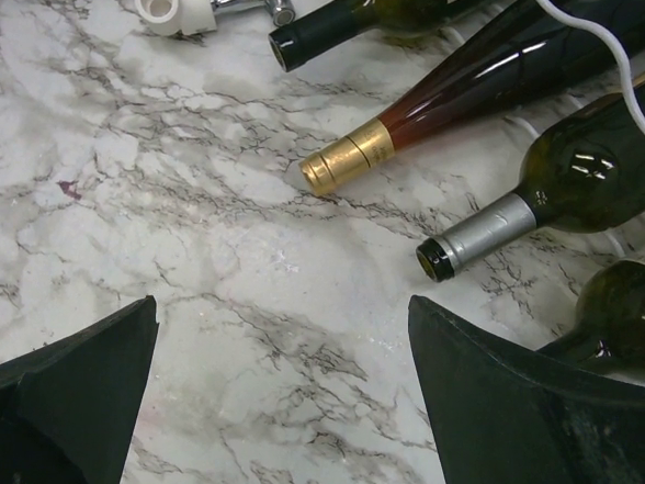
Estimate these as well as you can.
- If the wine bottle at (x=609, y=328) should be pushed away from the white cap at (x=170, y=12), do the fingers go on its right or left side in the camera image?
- left
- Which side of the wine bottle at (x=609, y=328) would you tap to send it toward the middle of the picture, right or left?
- right
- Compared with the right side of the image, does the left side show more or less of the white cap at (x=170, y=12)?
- more
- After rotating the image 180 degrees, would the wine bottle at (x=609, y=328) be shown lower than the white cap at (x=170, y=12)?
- no
